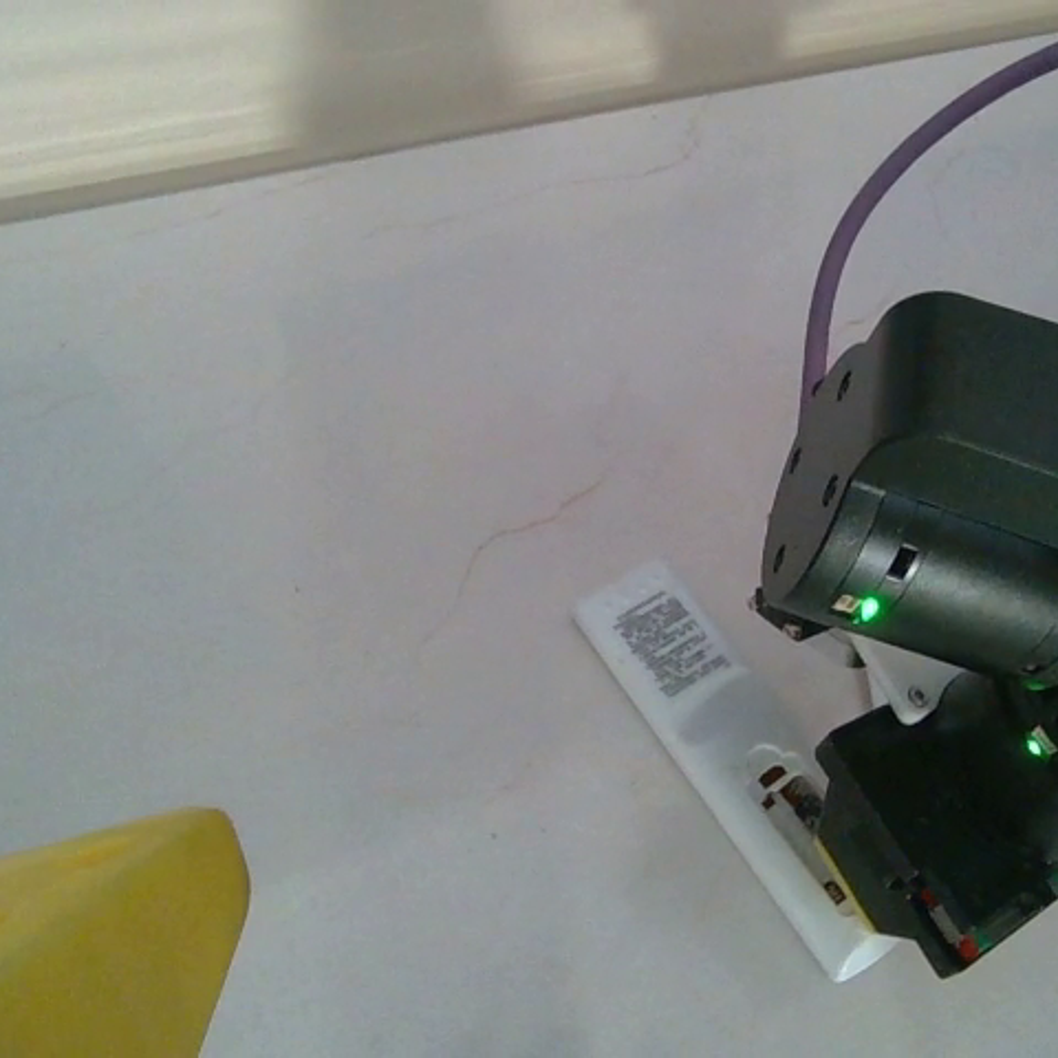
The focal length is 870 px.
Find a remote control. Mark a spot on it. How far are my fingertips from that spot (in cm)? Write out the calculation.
Where the fingertips would meet: pixel (676, 850), depth ≈ 9.4 cm
Remote control: pixel (695, 706), depth ≈ 36.2 cm
Forward = object depth - fingertip depth = 36.2 - 9.4 = 26.8 cm
Right of the fingertips ≈ 1.2 cm
Down from the fingertips ≈ 4.0 cm
Straight-line distance = √(forward² + right² + down²) = √(26.8² + 1.2² + 4.0²) = 27.1 cm
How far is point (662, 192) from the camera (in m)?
0.549
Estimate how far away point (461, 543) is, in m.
0.402
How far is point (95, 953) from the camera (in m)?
0.072
